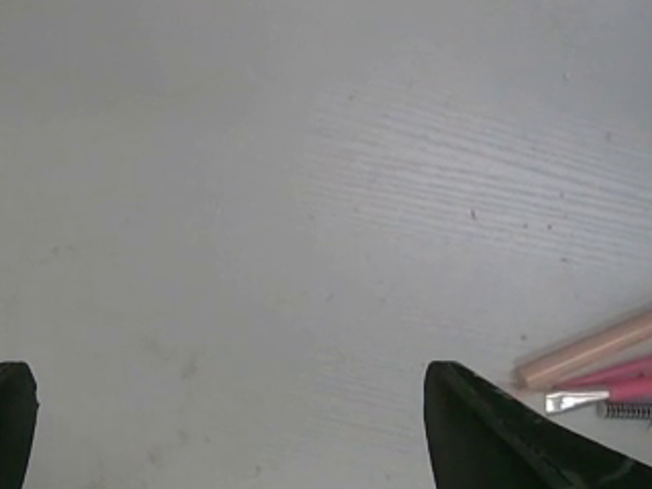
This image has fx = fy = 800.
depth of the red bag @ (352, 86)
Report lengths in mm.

There isn't a red bag in this view.

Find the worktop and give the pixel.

(208, 96)

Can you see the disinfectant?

Nope

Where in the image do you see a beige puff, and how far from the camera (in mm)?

I'd need a view that shows the beige puff, and this one doesn't.

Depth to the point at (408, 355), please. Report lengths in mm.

439 millimeters

